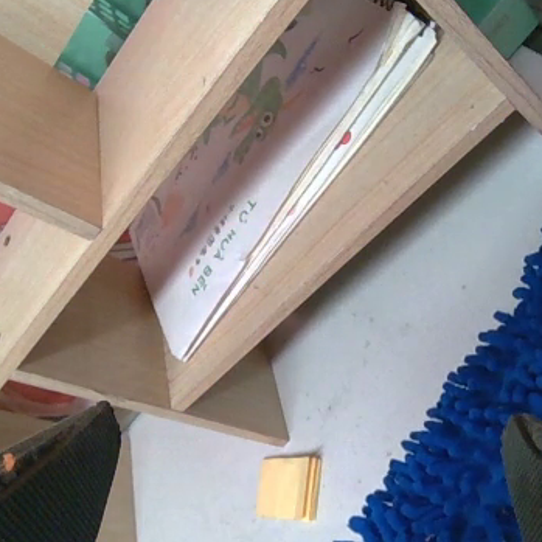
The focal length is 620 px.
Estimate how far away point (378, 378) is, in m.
0.491
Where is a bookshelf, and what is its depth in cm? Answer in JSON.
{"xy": [55, 314], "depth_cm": 36.4}
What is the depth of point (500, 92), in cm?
31.5
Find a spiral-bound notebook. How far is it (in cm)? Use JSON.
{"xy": [343, 62], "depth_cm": 38.4}
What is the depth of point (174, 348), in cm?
46.3
